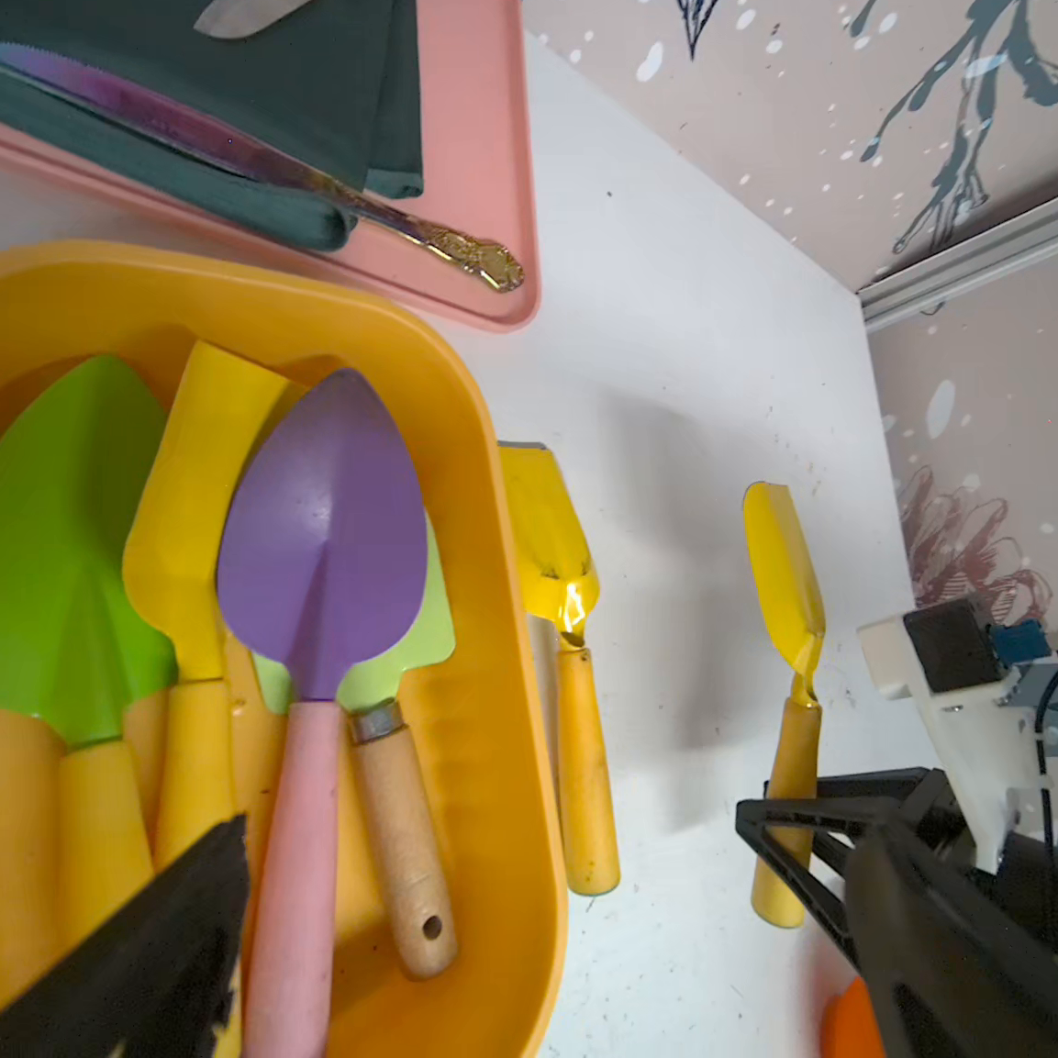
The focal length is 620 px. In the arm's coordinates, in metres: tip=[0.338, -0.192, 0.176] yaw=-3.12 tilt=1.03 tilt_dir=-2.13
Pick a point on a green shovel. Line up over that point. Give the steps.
Green shovel: at (57, 548)
Where the gripper would land: (234, 779)
Error right in the image ≈ -0.063 m
Error up in the image ≈ 0.061 m
Image right, in the arm's axes = (cos(yaw), sin(yaw)) = (cos(-3.12), sin(-3.12)) = (-1.000, -0.022)
Image up, in the arm's axes = (-sin(yaw), cos(yaw)) = (0.022, -1.000)
Move = error right × image right + error up × image up = -0.063 × (-1.000, -0.022) + 0.061 × (0.022, -1.000) = (0.064, -0.060) m
Target = tip + move = (0.338, -0.192) + (0.064, -0.060) = (0.402, -0.252) m
Distance to move = √(0.064² + (-0.060)²) = 0.088 m
Lined up before moving (within 0.02 m)? 0.088 ≥ 0.02, so no
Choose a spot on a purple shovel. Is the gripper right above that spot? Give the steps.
Purple shovel: at (323, 537)
Where the gripper would land: (234, 779)
Error right in the image ≈ 0.011 m
Error up in the image ≈ 0.076 m
Image right, in the arm's axes = (cos(yaw), sin(yaw)) = (cos(-3.12), sin(-3.12)) = (-1.000, -0.022)
Image up, in the arm's axes = (-sin(yaw), cos(yaw)) = (0.022, -1.000)
Move = error right × image right + error up × image up = 0.011 × (-1.000, -0.022) + 0.076 × (0.022, -1.000) = (-0.009, -0.076) m
Target = tip + move = (0.338, -0.192) + (-0.009, -0.076) = (0.329, -0.268) m
Distance to move = √((-0.009)² + (-0.076)²) = 0.077 m
Lined up (within 0.02 m)? 0.077 ≥ 0.02, so no
